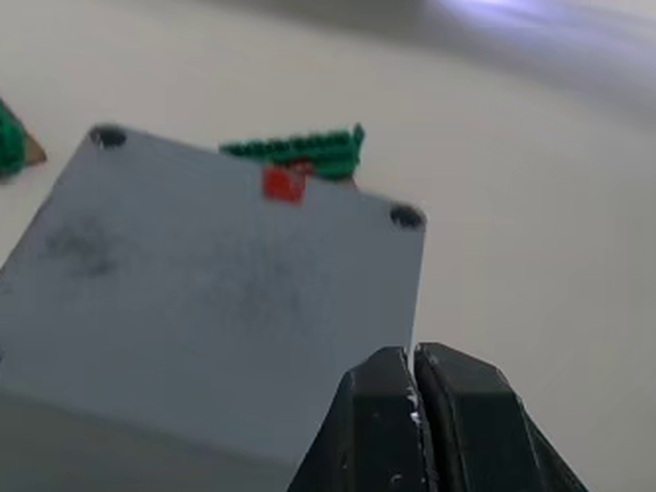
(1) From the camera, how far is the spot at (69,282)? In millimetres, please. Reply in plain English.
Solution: In this image, the depth of the spot at (69,282) is roughly 135 mm.
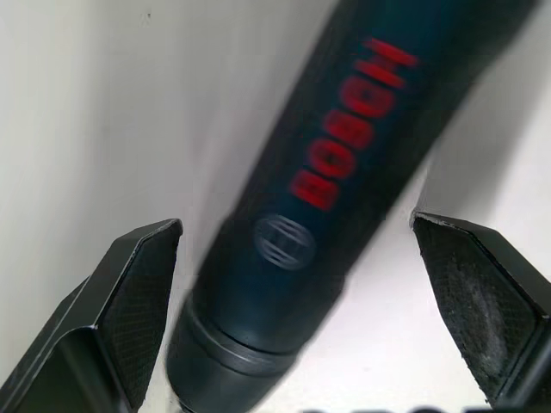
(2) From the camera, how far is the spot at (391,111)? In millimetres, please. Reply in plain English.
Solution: In this image, the depth of the spot at (391,111) is roughly 68 mm.
